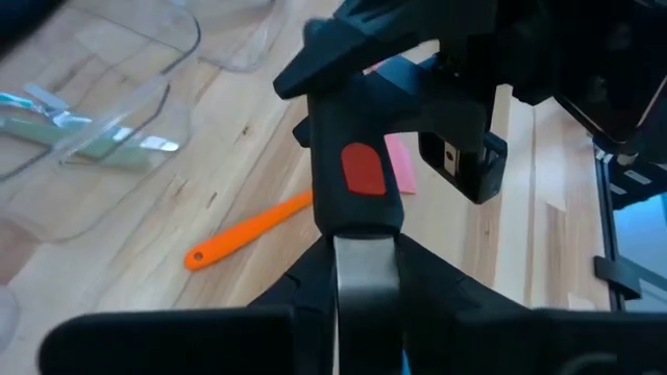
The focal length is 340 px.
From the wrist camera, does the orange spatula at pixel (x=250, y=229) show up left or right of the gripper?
Left.
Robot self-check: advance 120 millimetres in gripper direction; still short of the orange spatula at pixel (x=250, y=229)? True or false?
True.
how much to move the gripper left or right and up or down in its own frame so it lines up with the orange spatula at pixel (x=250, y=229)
Left by 79 millimetres, down by 67 millimetres.
